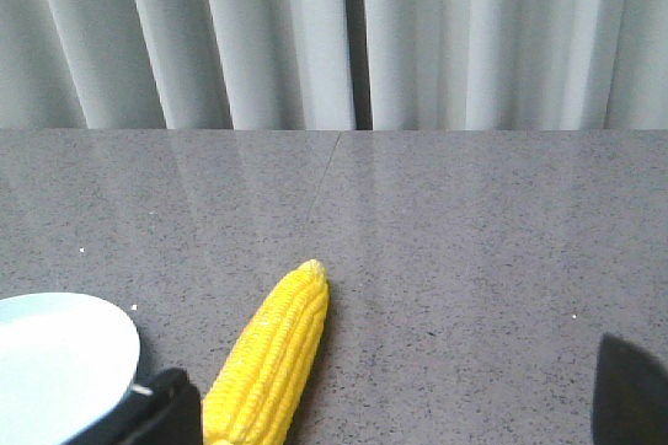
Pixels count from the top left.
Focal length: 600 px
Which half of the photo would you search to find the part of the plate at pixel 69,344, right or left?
left
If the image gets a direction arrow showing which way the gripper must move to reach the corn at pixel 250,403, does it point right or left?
left
